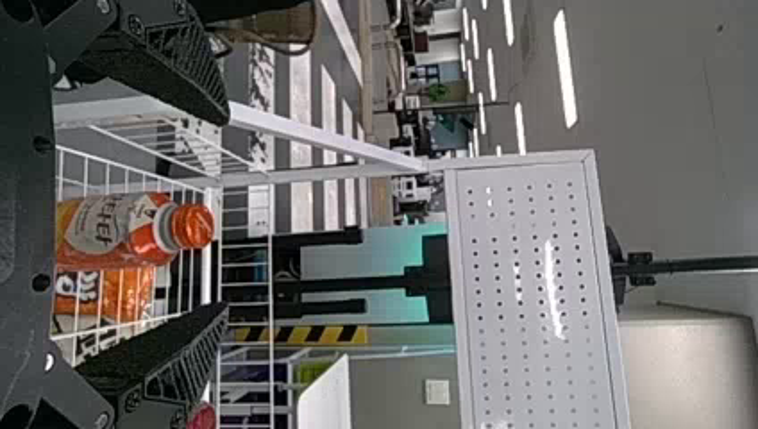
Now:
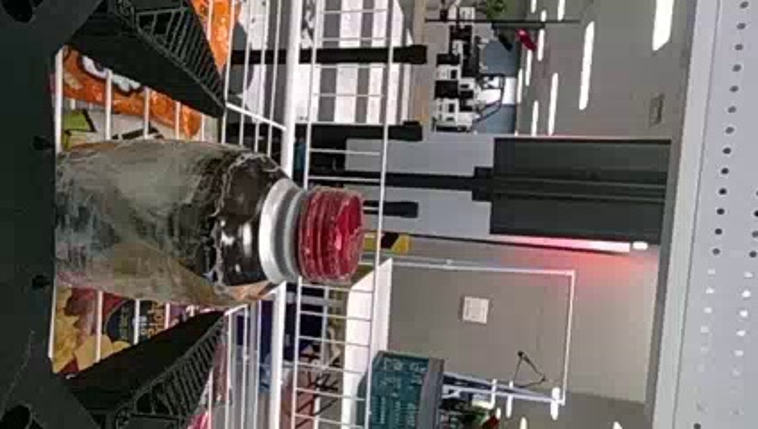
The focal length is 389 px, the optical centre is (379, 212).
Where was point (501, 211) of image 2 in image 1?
[434, 304]
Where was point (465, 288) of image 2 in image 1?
[425, 372]
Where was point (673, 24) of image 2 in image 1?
[577, 108]
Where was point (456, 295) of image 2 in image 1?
[417, 380]
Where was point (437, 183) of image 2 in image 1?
[374, 284]
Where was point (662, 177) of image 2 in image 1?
hidden
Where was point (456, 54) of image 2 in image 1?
[407, 137]
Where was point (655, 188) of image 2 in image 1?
hidden
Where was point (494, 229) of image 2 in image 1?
[432, 319]
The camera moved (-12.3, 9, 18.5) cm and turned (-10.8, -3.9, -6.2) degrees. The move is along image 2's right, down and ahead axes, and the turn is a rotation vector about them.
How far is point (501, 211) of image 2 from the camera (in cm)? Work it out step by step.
Same point in image 1: (434, 304)
Lens distortion: small
Corrected for the turn = (434, 304) rotated by (10.8, 3.9, 6.2) degrees = (453, 236)
Parallax in x = 453 - 501 = -48 px
Pixels from centre = 453 - 379 = 74 px
Depth = (focal length * move right - pixels from centre * move ahead) / parallax = (389 * (-12.3) - 74 * 18.5) / (-48) = (-4784.7 - 1369) / (-48) = -6153.7 / (-48) = 128.2 cm
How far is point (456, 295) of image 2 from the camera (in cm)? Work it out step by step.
Same point in image 1: (417, 380)
Lens distortion: small
Corrected for the turn = (417, 380) rotated by (10.8, 3.9, 6.2) degrees = (427, 304)
Parallax in x = 427 - 456 = -29 px
Pixels from centre = 427 - 379 = 48 px
Depth = (focal length * move right - pixels from centre * move ahead) / parallax = (389 * (-12.3) - 48 * 18.5) / (-29) = (-4784.7 - 888) / (-29) = -5672.7 / (-29) = 195.6 cm
